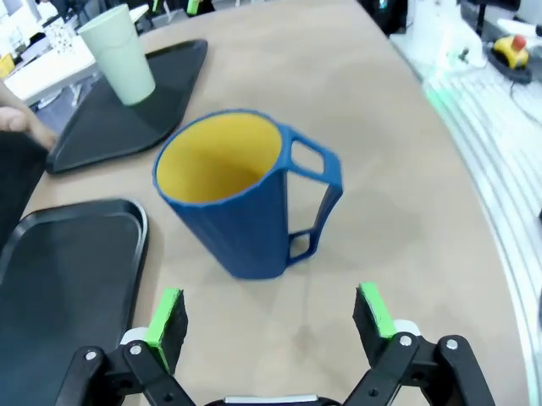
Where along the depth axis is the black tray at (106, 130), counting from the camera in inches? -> 17
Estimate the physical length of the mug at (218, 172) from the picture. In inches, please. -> 5
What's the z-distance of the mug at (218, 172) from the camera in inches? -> 9
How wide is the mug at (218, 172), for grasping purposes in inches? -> 3
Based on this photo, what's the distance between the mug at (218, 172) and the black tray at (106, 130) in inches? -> 13
